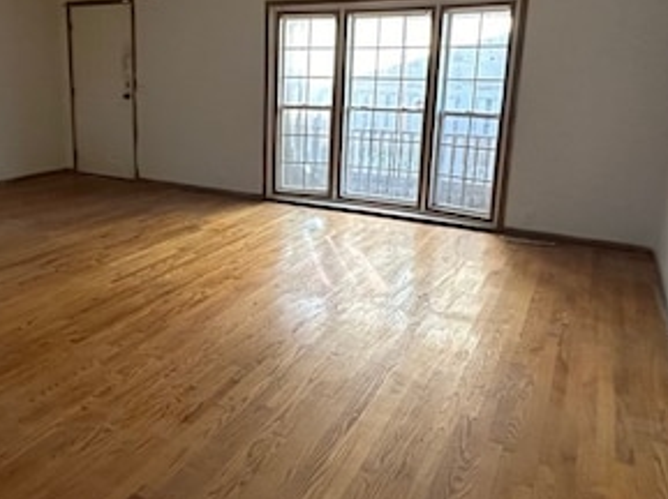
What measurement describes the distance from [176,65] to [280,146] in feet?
4.80

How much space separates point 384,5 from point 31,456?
4554 millimetres

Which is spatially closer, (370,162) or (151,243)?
(151,243)

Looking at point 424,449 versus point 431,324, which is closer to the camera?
point 424,449

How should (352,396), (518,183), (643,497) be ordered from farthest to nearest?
1. (518,183)
2. (352,396)
3. (643,497)

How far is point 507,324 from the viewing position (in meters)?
3.27

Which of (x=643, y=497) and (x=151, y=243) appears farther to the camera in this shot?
(x=151, y=243)

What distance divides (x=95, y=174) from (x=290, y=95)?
2.77 metres

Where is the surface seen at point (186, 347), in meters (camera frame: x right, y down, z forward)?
(-0.73, 0.46, 2.64)

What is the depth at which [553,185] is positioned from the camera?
16.0 ft

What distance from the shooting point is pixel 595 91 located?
15.0 ft

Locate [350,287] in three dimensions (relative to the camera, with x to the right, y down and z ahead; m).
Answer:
(0.05, 0.22, 3.61)

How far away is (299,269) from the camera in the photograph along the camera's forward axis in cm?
387

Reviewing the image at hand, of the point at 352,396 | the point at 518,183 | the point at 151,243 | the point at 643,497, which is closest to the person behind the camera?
the point at 643,497

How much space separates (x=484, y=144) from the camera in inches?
201

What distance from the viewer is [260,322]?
2.99 meters

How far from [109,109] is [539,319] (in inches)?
202

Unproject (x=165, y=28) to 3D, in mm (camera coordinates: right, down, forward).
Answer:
(-1846, -2398, 5673)

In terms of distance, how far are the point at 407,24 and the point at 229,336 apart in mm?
3538

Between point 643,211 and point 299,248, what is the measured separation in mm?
2517

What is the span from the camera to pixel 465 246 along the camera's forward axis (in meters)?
4.69

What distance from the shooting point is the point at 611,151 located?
4633mm

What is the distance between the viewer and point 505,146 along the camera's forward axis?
4935 millimetres
